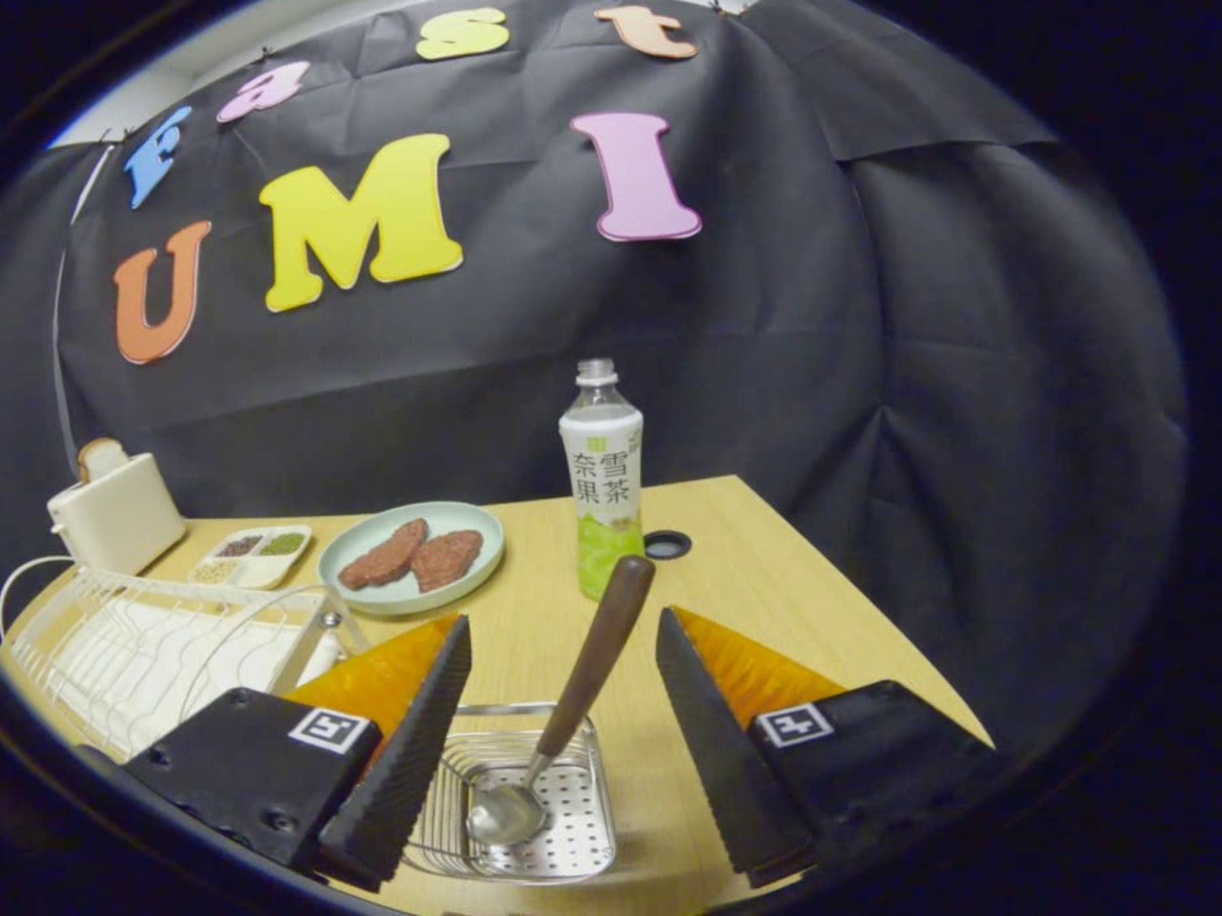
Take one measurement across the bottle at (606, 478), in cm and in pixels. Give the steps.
Actual span ≈ 4.9 cm
Edge pixels: (570, 483), (641, 474)
Span in pixels = √((641 − 570)² + (483 − 474)²) = 72 px
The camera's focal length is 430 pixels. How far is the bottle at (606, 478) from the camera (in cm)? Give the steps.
Depth = focal length × actual span / span in pixels = 430 × 4.9 / 72 = 29.3 cm
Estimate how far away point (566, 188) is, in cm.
50.0
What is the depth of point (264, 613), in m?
0.32
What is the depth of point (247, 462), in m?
0.62
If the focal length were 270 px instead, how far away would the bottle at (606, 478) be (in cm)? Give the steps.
Depth = focal length × actual span / span in pixels = 270 × 4.9 / 72 = 18.4 cm
